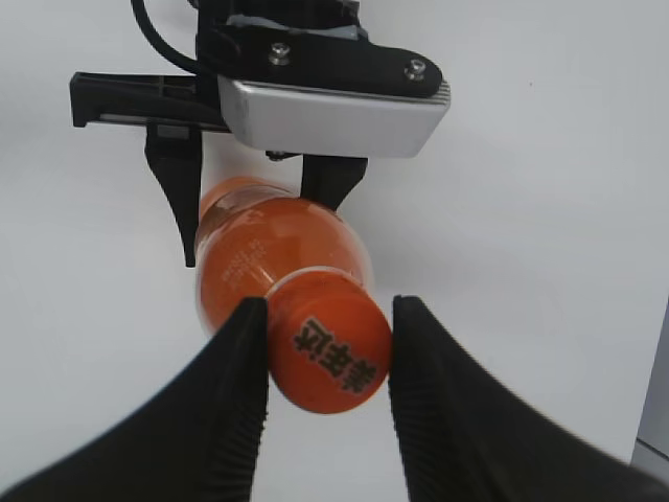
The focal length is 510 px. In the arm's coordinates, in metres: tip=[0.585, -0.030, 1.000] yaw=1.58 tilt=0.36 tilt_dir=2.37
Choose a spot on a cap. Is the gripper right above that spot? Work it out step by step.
Cap: at (329, 354)
Where the gripper would land: (331, 339)
Error right in the image ≈ -0.003 m
Error up in the image ≈ 0.001 m
Image right, in the arm's axes = (cos(yaw), sin(yaw)) = (cos(1.58), sin(1.58)) = (-0.009, 1.000)
Image up, in the arm's axes = (-sin(yaw), cos(yaw)) = (-1.000, -0.009)
Move = error right × image right + error up × image up = -0.003 × (-0.009, 1.000) + 0.001 × (-1.000, -0.009) = (-0.001, -0.003) m
Target = tip + move = (0.585, -0.030) + (-0.001, -0.003) = (0.584, -0.033) m
Distance to move = √((-0.001)² + (-0.003)²) = 0.003 m
Lined up (within 0.02 m)? 0.003 < 0.02, so yes
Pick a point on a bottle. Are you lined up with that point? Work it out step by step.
Bottle: at (272, 252)
Where the gripper would land: (331, 339)
Error right in the image ≈ -0.009 m
Error up in the image ≈ 0.016 m
Image right, in the arm's axes = (cos(yaw), sin(yaw)) = (cos(1.58), sin(1.58)) = (-0.009, 1.000)
Image up, in the arm's axes = (-sin(yaw), cos(yaw)) = (-1.000, -0.009)
Move = error right × image right + error up × image up = -0.009 × (-0.009, 1.000) + 0.016 × (-1.000, -0.009) = (-0.016, -0.009) m
Target = tip + move = (0.585, -0.030) + (-0.016, -0.009) = (0.569, -0.039) m
Distance to move = √((-0.016)² + (-0.009)²) = 0.018 m
Lined up (within 0.02 m)? 0.018 < 0.02, so yes
